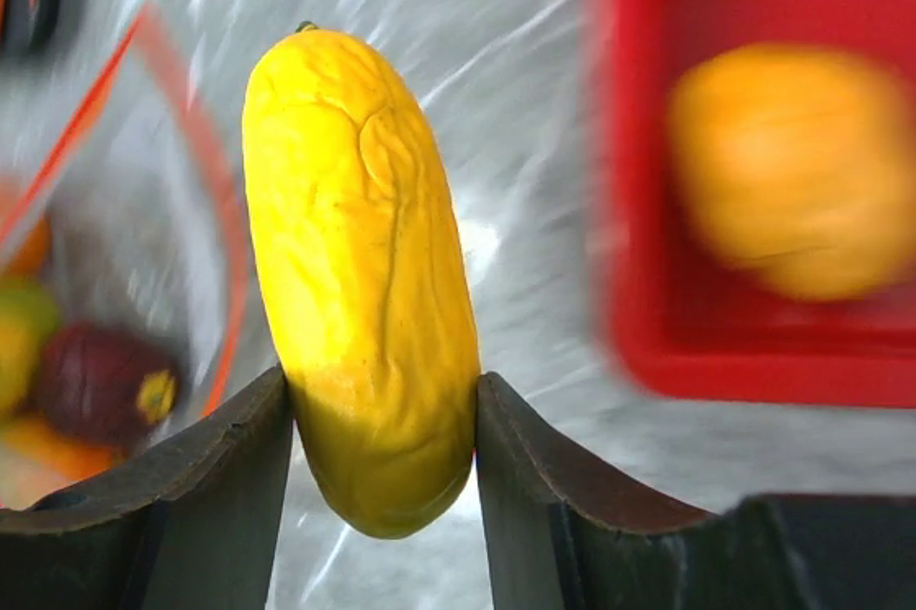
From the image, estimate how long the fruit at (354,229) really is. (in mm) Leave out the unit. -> 114
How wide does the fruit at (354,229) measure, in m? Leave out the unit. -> 0.045
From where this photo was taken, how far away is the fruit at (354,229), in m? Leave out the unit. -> 0.131
